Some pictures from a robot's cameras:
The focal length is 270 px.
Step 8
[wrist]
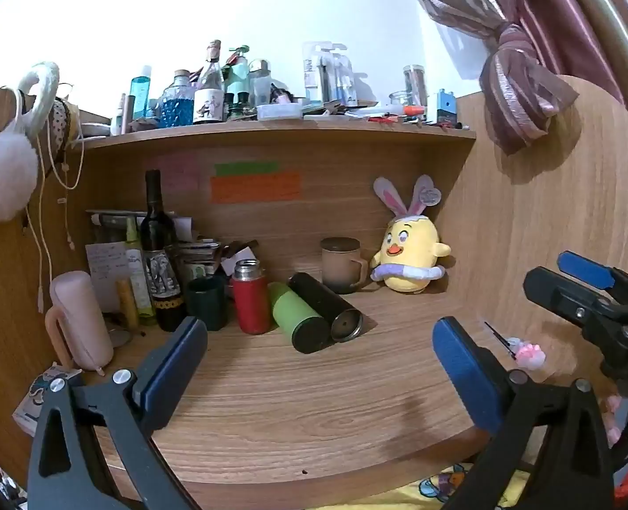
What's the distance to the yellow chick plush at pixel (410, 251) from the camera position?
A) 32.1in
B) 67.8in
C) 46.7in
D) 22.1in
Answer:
D
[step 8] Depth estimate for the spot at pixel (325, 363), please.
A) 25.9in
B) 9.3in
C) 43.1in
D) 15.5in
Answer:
D
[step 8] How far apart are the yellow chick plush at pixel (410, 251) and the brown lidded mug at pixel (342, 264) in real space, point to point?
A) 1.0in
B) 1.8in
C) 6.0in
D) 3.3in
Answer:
C
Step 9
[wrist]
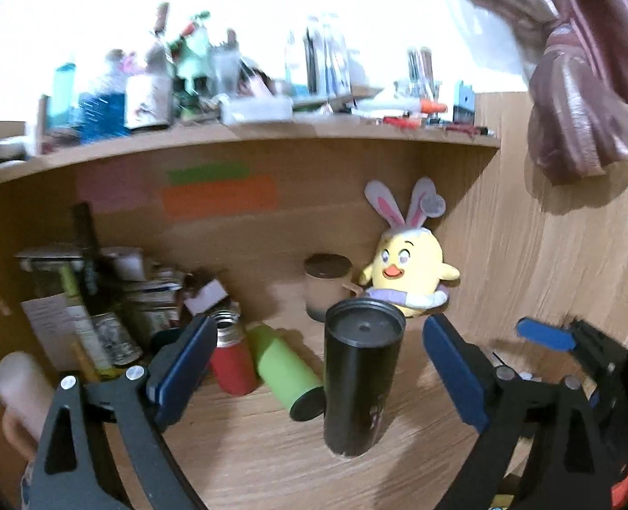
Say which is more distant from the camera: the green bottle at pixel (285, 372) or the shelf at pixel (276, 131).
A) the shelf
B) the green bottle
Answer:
B
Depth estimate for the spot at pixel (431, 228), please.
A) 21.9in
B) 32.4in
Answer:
A
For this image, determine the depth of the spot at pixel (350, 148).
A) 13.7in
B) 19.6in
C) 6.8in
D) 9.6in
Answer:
B
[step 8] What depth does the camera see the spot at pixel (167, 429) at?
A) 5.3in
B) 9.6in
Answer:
B
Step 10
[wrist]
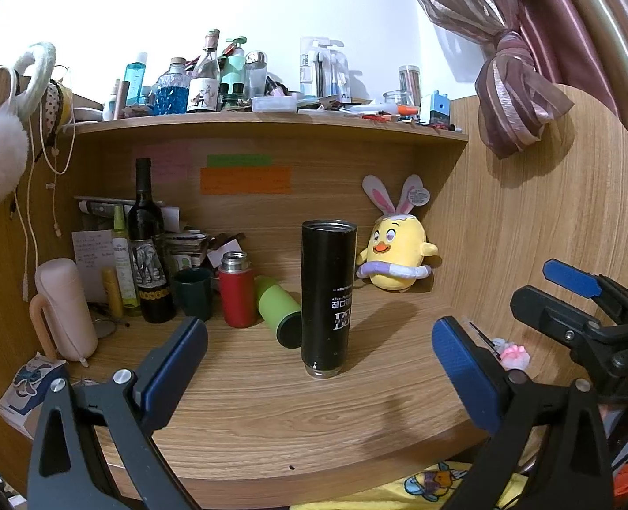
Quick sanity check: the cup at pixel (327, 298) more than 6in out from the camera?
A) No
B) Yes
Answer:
B
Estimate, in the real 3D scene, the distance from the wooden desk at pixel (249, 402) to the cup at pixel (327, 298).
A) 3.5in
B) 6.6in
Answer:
B
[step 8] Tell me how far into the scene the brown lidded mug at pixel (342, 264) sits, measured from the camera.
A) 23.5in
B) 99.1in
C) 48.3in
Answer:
A
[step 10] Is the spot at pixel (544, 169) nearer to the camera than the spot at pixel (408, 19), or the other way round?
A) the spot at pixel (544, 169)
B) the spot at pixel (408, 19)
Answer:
A
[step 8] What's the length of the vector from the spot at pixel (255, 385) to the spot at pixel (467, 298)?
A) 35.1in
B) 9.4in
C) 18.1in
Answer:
C
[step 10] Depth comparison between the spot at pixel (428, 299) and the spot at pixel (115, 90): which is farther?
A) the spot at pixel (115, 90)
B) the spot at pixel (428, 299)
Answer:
B
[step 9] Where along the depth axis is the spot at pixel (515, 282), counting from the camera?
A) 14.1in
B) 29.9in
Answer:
A
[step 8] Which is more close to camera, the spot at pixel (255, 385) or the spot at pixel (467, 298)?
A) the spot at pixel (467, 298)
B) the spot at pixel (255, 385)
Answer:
B
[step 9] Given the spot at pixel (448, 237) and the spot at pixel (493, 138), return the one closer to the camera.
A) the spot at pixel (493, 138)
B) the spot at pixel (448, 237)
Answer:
A
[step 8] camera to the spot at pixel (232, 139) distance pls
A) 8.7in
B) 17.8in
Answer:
B
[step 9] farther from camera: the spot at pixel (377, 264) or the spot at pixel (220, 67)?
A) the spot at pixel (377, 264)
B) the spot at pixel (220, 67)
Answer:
A
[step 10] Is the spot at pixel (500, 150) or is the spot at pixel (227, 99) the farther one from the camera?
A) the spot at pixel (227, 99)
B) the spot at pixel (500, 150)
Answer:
A
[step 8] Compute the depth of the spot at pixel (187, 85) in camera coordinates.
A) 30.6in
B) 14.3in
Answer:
B
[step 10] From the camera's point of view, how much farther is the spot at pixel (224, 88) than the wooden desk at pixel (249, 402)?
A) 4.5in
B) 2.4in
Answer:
A
